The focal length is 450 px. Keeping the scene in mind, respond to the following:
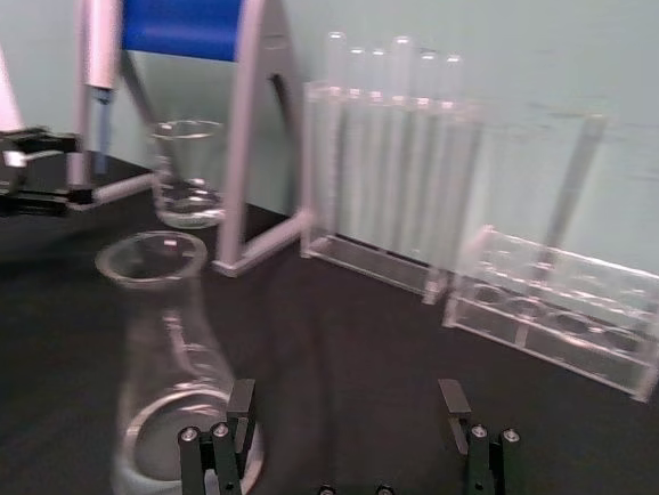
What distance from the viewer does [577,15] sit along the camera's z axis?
1.115 feet

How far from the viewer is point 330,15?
459mm

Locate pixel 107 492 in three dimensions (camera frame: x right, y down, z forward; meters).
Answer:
(-0.127, 0.141, 0.253)

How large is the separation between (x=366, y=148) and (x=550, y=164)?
18.0 cm

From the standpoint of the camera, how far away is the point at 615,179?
1.205 ft

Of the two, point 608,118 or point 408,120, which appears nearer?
point 608,118

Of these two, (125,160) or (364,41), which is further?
(125,160)

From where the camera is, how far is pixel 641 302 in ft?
1.26

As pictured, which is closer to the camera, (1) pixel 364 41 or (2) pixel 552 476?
(2) pixel 552 476

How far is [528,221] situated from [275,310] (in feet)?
0.82

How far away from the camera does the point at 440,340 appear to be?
382mm

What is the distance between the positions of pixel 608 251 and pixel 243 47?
369mm

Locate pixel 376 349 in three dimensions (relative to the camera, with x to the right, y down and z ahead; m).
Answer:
(0.039, 0.084, 0.369)

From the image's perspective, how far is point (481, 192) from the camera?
1.433ft

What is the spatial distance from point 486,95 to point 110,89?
40.1 centimetres

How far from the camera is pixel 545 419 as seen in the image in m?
0.31

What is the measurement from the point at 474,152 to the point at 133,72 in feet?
1.49

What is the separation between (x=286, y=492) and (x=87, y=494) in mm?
114

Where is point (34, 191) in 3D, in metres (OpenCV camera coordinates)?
(-0.239, -0.046, 0.359)

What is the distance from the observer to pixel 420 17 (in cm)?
40.8

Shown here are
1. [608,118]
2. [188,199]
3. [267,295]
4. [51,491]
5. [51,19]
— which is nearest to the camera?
[51,491]

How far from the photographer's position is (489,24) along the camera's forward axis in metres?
0.38

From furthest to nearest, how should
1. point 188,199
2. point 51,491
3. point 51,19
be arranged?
1. point 51,19
2. point 188,199
3. point 51,491
